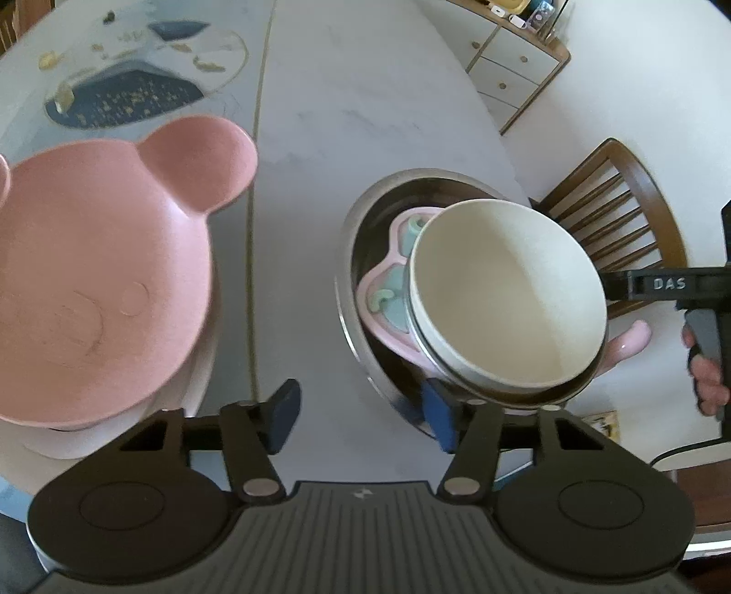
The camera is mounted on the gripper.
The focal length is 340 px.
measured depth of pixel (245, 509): 0.052 m
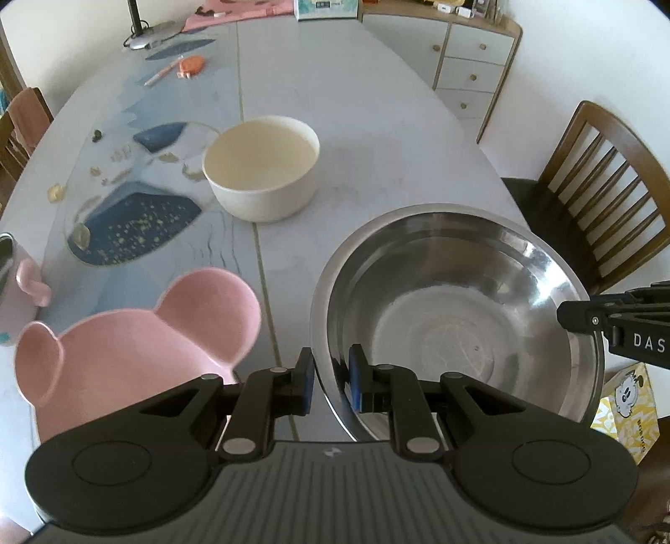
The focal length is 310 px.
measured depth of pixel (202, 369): 0.200 m
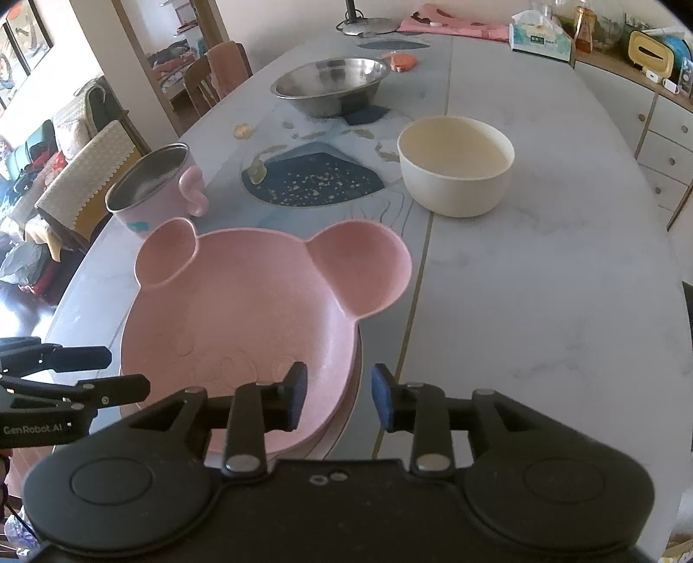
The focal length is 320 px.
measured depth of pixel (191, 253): 0.259 m
